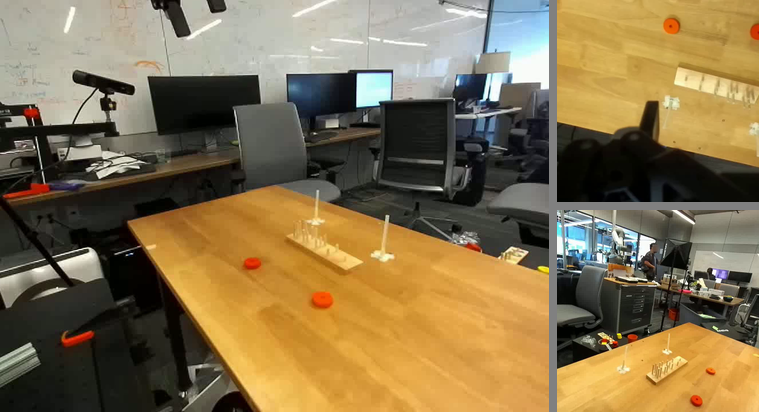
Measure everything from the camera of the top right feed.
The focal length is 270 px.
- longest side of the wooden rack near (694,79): 21cm.
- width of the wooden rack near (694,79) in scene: 5cm.
